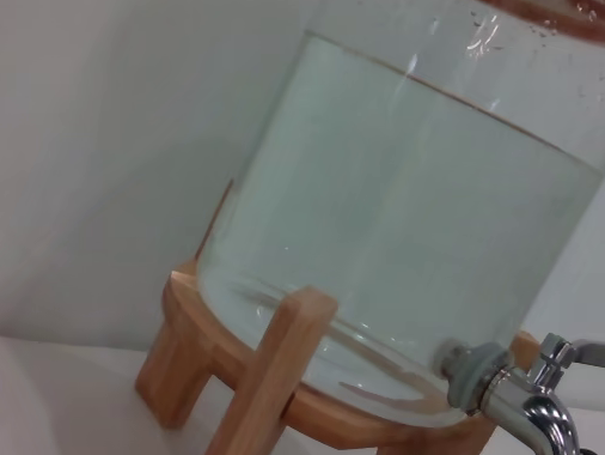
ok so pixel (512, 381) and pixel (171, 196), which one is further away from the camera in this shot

Pixel (171, 196).

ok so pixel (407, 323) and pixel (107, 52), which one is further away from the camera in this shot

Pixel (107, 52).

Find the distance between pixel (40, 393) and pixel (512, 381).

23.7 cm.

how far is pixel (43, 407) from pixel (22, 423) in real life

2.0 cm.

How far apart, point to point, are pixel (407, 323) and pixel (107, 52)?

20.9 cm.

